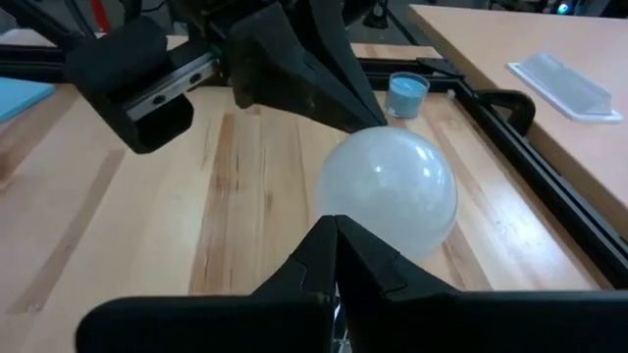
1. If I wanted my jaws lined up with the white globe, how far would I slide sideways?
Right 1.8 cm
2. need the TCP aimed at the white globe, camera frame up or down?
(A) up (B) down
A
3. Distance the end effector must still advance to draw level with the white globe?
1.6 cm
